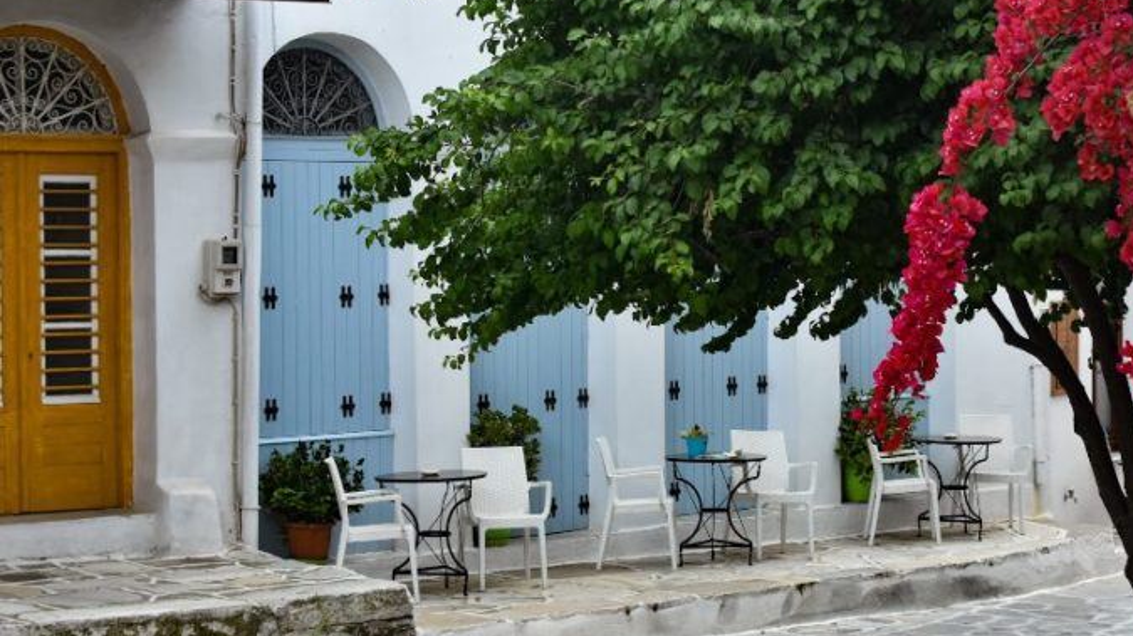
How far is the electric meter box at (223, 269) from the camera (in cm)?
1363.3
